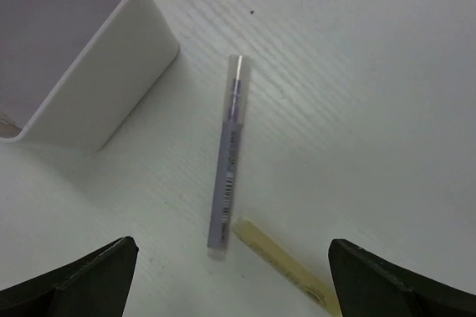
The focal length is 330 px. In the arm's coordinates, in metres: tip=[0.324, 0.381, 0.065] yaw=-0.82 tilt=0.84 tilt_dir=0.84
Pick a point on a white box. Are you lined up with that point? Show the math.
White box: pixel (33, 46)
Going straight down, the gripper lands at: (240, 232)
Error right in the picture ≈ -0.128 m
Error up in the picture ≈ 0.117 m
Picture right, in the arm's axes = (cos(yaw), sin(yaw)) = (cos(-0.82), sin(-0.82)) = (0.682, -0.731)
Picture up, in the arm's axes = (-sin(yaw), cos(yaw)) = (0.731, 0.682)
Move = error right × picture right + error up × picture up = -0.128 × (0.682, -0.731) + 0.117 × (0.731, 0.682) = (-0.002, 0.173) m
Target = tip + move = (0.324, 0.381) + (-0.002, 0.173) = (0.322, 0.554) m
Distance to move = √((-0.002)² + 0.173²) = 0.173 m
Lined up (within 0.02 m)? 0.173 ≥ 0.02, so no
